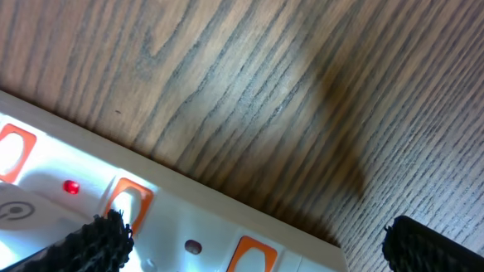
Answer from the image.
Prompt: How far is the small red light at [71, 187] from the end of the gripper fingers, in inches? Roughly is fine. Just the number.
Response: 3

